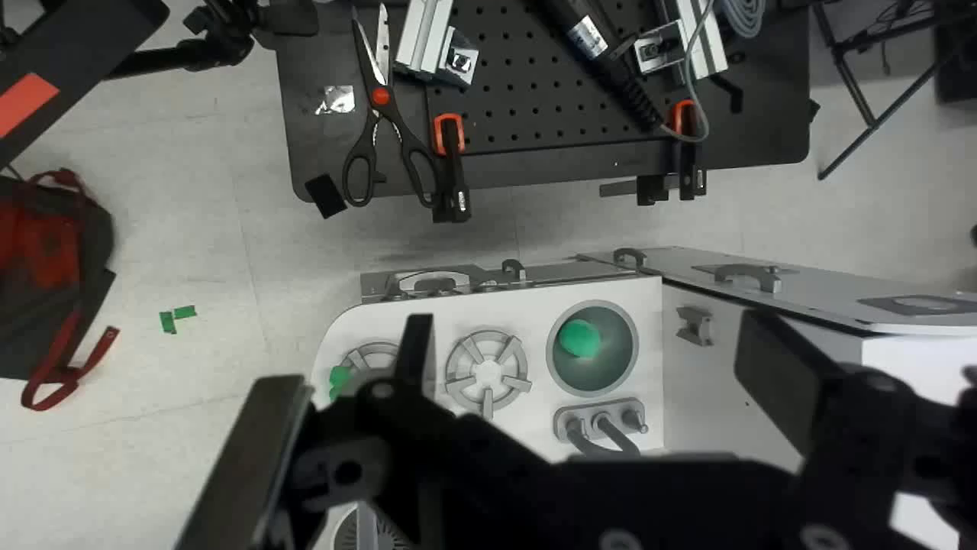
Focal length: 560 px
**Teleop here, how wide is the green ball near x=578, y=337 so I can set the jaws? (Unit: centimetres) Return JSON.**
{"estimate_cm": 7.6}

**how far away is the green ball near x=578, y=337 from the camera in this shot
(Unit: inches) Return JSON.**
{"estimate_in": 37.5}

